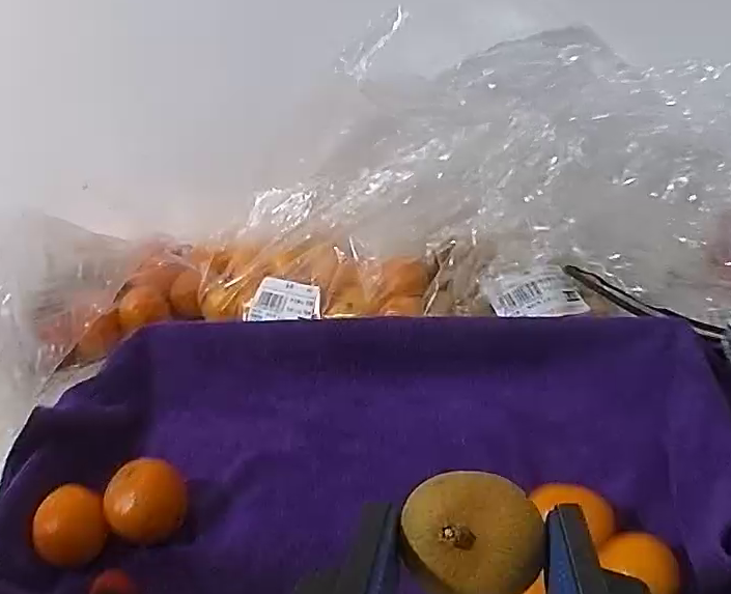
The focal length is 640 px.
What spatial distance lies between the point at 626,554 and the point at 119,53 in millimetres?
509

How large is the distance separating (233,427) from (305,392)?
0.045 metres

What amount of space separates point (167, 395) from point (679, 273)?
313 mm

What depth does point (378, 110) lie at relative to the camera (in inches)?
17.41

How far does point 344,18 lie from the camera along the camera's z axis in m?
0.428

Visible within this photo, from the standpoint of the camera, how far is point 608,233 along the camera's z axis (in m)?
0.365

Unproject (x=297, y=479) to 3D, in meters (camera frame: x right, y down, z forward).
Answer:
(-0.034, 0.087, 0.297)

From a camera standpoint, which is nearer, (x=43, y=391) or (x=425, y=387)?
(x=425, y=387)

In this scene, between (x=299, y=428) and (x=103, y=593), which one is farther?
(x=299, y=428)

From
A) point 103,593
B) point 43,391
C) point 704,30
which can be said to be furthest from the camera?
point 43,391

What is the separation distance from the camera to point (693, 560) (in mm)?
195

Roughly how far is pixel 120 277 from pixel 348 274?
175 millimetres

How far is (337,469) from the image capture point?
0.298 m

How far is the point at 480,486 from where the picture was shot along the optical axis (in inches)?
4.37

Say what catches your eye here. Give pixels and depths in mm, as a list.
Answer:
- purple towel [357,423]: 328 mm

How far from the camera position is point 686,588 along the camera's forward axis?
0.627ft

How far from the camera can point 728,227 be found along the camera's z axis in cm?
35.9

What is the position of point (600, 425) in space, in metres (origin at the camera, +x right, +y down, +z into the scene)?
(0.112, 0.061, 0.287)
